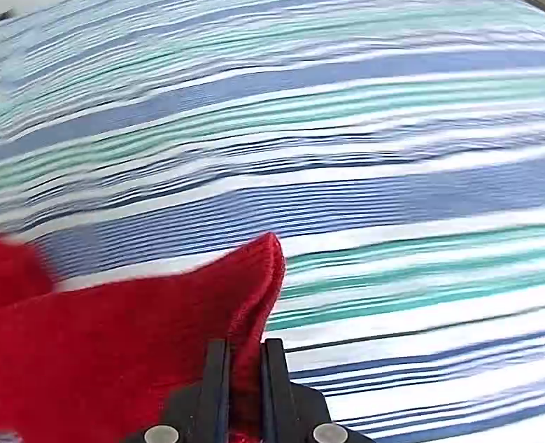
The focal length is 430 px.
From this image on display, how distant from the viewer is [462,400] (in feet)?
0.585

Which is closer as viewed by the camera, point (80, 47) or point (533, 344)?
point (533, 344)

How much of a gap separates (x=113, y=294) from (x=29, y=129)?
0.407 metres

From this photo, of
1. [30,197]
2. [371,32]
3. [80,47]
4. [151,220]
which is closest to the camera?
[151,220]

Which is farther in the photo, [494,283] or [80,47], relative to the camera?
[80,47]

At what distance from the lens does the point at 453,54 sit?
0.422 meters

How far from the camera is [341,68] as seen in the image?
424 millimetres

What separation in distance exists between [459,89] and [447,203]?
16.1 cm

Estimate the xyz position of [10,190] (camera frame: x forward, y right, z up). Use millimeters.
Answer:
(372, -260, 33)

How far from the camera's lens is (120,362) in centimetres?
15.7

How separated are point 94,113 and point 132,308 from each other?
0.360m

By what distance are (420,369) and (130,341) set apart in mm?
136

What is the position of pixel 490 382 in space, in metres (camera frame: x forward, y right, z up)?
(0.182, 0.108, -0.077)

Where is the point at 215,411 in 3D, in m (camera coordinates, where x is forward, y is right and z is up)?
(0.082, -0.011, -0.039)

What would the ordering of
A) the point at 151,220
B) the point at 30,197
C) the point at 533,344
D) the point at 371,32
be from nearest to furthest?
1. the point at 533,344
2. the point at 151,220
3. the point at 30,197
4. the point at 371,32

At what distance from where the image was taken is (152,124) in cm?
40.0

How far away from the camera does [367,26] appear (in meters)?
0.512

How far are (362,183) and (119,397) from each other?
0.686 ft

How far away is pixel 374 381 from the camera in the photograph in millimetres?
193

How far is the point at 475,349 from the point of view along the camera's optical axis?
19.5 centimetres

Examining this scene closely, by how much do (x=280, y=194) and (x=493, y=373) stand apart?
0.177 metres

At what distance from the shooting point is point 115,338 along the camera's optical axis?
16.2cm

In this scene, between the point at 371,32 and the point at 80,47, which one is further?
the point at 80,47
